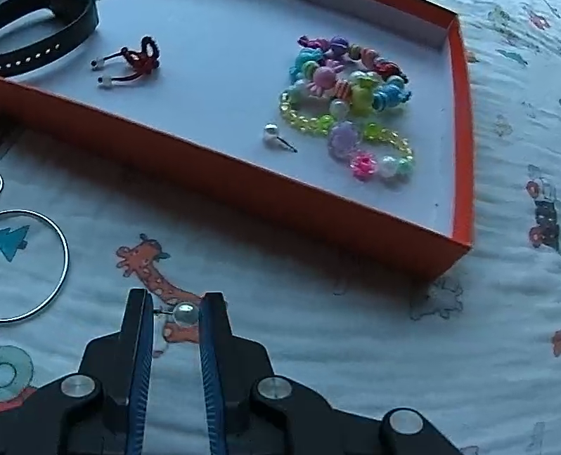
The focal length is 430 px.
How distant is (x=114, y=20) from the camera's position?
227mm

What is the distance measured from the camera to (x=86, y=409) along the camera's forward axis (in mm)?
67

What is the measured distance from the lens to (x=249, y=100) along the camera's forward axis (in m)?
0.207

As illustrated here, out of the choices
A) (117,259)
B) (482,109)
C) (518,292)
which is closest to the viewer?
(117,259)

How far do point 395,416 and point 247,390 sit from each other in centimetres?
2.9

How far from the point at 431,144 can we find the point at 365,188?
54 millimetres

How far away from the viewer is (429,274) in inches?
6.65

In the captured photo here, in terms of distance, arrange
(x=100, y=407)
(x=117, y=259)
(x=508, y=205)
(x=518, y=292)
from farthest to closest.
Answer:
1. (x=508, y=205)
2. (x=518, y=292)
3. (x=117, y=259)
4. (x=100, y=407)

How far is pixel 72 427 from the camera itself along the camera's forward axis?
0.210 ft

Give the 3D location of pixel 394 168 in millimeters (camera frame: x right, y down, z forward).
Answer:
(53, -26, 194)

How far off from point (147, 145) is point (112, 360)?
0.323ft

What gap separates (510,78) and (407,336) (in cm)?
22.5

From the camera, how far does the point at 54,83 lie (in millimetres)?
192

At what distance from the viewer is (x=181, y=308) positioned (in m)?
0.148

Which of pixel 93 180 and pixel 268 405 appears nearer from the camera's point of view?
pixel 268 405

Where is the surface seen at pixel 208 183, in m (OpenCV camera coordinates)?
(-0.028, -0.017, 0.165)

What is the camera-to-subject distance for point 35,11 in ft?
0.731

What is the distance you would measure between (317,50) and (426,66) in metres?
0.088

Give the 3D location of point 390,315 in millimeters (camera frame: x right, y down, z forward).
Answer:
(44, 34, 163)

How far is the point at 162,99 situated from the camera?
0.198 meters

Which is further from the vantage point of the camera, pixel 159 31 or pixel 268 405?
pixel 159 31

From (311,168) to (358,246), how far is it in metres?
0.044
